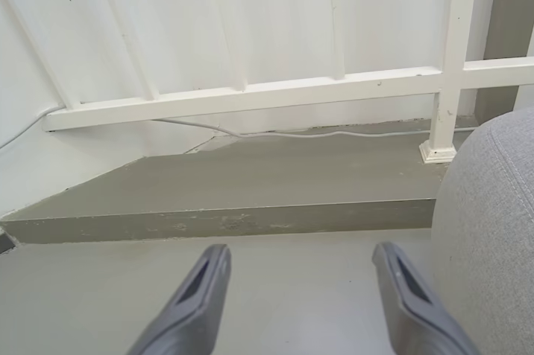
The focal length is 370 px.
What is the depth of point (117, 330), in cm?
63.2
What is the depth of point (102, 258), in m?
0.78
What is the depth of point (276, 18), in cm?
82.8
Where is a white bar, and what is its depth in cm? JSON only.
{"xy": [406, 82], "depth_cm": 65.5}
